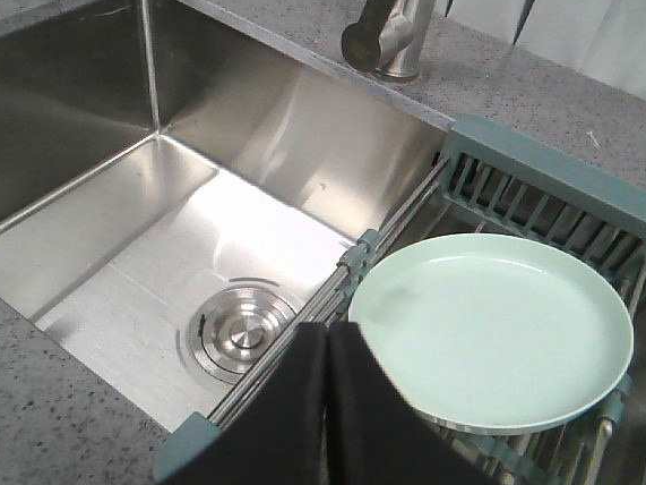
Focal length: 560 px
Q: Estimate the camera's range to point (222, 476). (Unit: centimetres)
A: Point (222, 476) sits about 6.6 cm away.
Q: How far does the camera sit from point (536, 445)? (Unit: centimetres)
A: 37.6 cm from the camera.
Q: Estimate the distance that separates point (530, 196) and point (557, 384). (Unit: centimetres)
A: approx 17.8 cm
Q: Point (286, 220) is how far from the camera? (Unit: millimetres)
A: 655 mm from the camera.
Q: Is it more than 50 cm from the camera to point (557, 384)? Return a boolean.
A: False
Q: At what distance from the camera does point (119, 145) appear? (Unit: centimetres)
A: It's roughly 68.4 cm from the lens.
